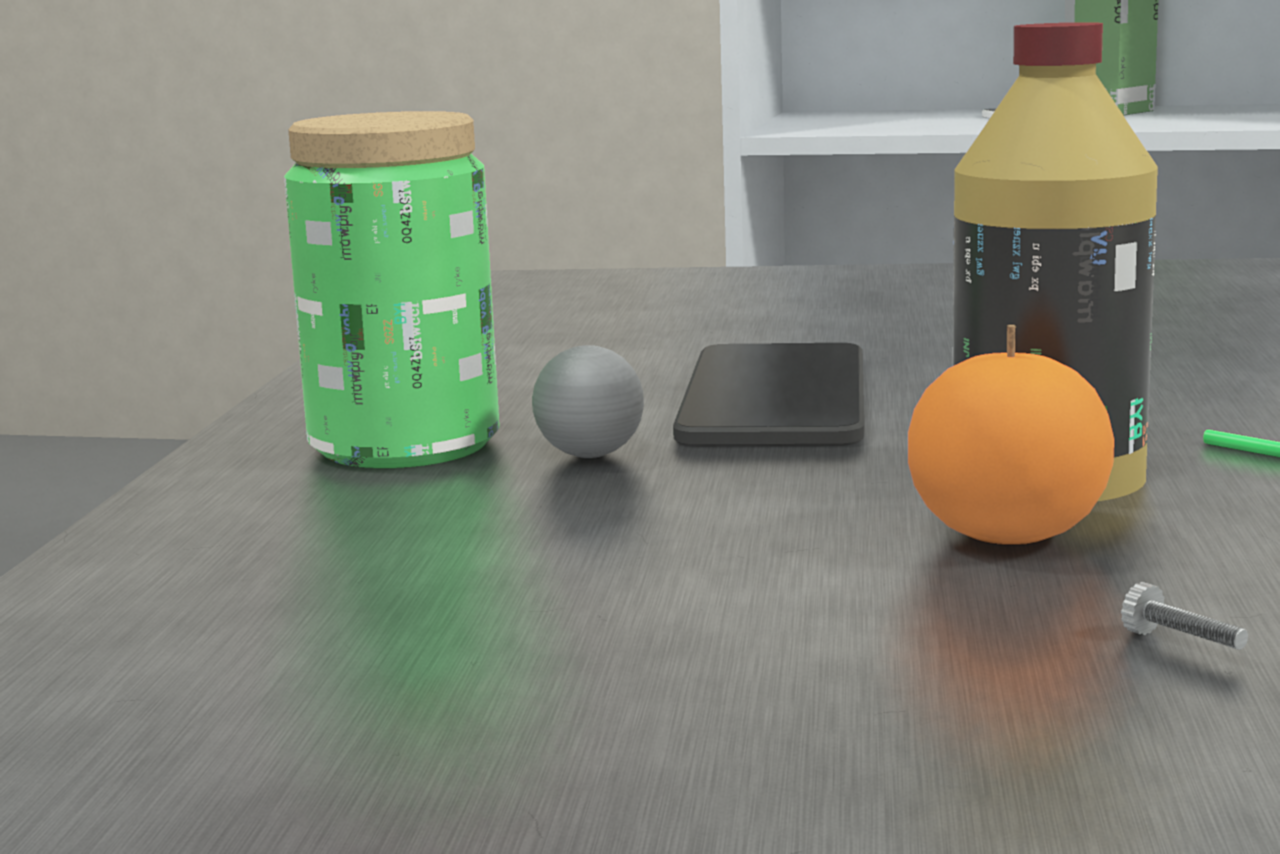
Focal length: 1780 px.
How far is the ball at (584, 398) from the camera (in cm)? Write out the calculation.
Physical size ≈ 4.3 cm
Endpoints: (548, 362), (627, 441)
Size in pixels = √((627 − 548)² + (441 − 362)²) = 112 px
Depth = focal length × physical size / size in pixels = 1780 × 4.3 / 112 = 68.3 cm
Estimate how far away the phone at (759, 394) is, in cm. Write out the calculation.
Physical size ≈ 7.6 cm
Endpoints: (684, 395), (863, 393)
Size in pixels = √((863 − 684)² + (395 − 393)²) = 179 px
Depth = focal length × physical size / size in pixels = 1780 × 7.6 / 179 = 75.6 cm
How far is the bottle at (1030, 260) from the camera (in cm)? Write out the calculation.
Physical size ≈ 6.8 cm
Endpoints: (953, 259), (1153, 262)
Size in pixels = √((1153 − 953)² + (262 − 259)²) = 200 px
Depth = focal length × physical size / size in pixels = 1780 × 6.8 / 200 = 60.5 cm
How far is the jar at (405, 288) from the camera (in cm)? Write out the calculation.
Physical size ≈ 7.6 cm
Endpoints: (295, 295), (490, 284)
Size in pixels = √((490 − 295)² + (295 − 284)²) = 195 px
Depth = focal length × physical size / size in pixels = 1780 × 7.6 / 195 = 69.4 cm
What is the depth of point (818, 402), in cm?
73.9
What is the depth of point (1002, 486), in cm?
55.2
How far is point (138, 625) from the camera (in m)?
0.538
